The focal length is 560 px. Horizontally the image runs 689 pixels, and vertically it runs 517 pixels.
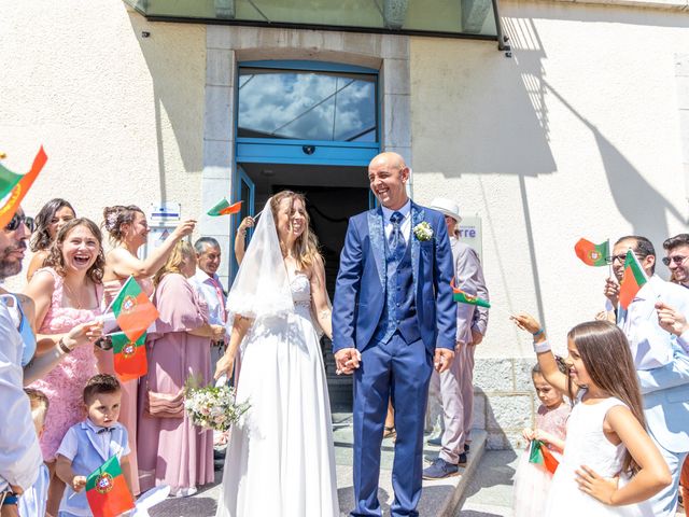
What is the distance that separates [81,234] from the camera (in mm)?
3178

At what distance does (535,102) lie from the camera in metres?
6.68

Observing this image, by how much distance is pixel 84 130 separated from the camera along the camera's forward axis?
6.05 meters

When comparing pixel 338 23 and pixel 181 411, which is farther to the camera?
pixel 338 23

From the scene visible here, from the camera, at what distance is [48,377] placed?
3104 mm

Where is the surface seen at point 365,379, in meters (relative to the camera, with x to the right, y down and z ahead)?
(0.12, 0.68, 3.15)

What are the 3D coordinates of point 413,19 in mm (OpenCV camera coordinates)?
(809, -2777, 6508)

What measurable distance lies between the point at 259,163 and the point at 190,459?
3.69 m

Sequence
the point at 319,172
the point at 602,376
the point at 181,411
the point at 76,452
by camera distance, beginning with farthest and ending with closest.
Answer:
the point at 319,172, the point at 181,411, the point at 76,452, the point at 602,376

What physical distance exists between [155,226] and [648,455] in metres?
5.18

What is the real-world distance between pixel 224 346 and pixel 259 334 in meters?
1.95

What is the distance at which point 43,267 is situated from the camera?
3160mm

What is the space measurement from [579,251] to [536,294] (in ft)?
6.91

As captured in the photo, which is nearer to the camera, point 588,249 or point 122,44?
point 588,249

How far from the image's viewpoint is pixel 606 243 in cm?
439

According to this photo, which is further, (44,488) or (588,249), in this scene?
(588,249)

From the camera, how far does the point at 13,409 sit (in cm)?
189

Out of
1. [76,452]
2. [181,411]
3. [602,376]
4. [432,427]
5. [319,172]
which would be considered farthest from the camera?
[319,172]

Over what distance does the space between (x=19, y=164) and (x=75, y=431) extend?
4.00 m

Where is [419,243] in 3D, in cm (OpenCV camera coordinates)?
(44, -9, 329)

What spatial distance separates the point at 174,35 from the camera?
6258 millimetres

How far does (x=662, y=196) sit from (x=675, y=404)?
13.7 ft

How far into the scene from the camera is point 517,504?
10.9 ft
